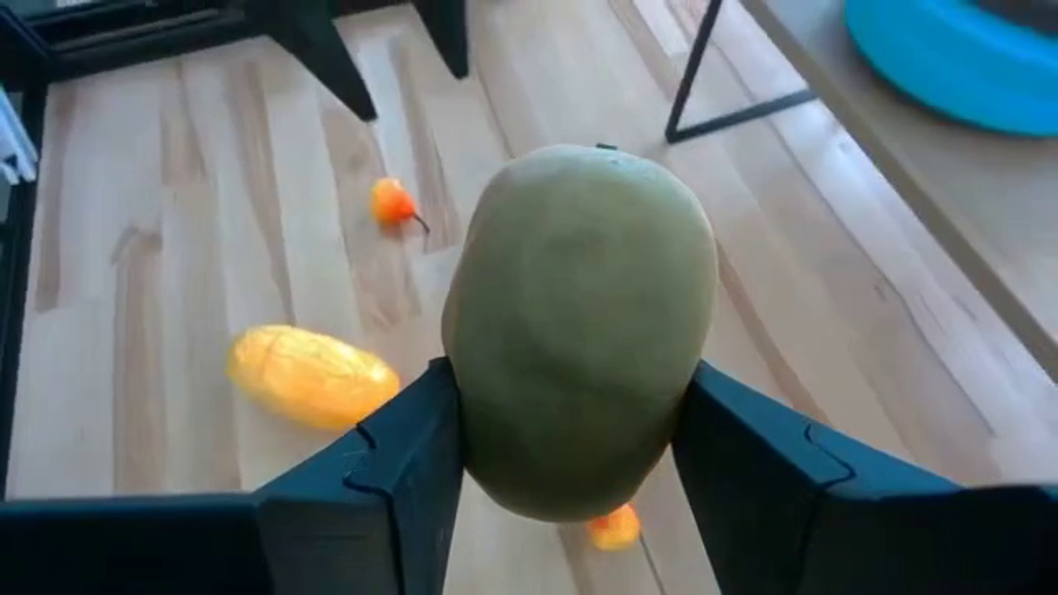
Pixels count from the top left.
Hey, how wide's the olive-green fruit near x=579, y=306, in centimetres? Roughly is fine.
4

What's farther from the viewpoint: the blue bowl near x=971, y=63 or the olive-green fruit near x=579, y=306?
blue bowl

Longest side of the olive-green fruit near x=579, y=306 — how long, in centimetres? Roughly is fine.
7

